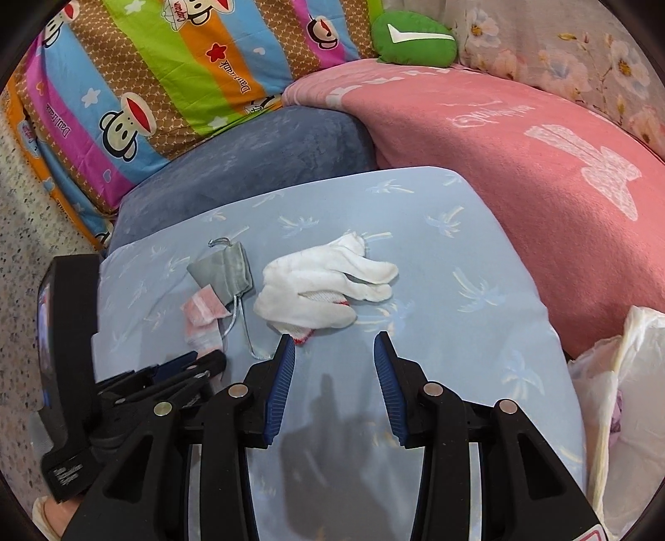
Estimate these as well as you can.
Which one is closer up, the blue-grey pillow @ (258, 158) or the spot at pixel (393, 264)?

spot at pixel (393, 264)

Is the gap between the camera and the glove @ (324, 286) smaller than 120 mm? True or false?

false

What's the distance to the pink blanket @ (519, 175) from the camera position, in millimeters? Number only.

247

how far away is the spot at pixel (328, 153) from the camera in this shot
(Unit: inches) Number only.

22.3

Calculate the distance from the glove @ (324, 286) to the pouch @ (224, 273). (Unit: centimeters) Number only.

11.0

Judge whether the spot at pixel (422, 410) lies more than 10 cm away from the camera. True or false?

false

